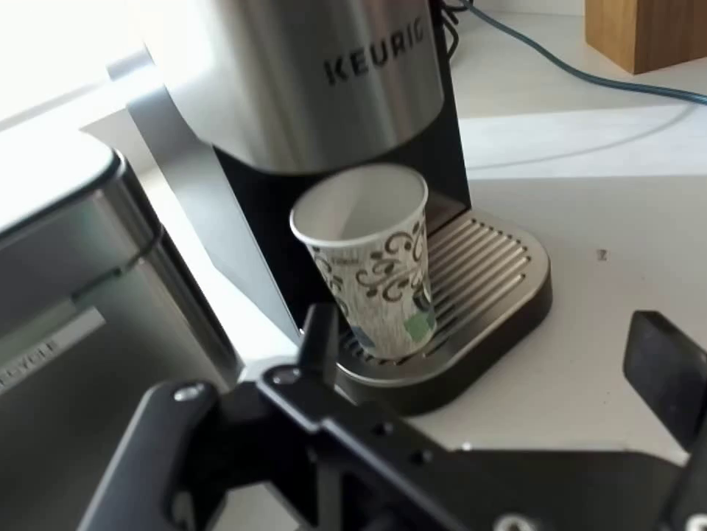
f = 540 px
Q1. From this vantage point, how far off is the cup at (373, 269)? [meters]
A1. ~0.331 meters.

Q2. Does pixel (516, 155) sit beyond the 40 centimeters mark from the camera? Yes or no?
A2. Yes.

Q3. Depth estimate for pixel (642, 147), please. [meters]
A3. ~0.580 meters.

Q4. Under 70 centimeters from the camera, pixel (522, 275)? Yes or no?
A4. Yes.

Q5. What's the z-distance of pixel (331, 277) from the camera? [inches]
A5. ~13.6 inches.

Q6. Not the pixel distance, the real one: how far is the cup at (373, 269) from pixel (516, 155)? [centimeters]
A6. ~38.2 centimeters.

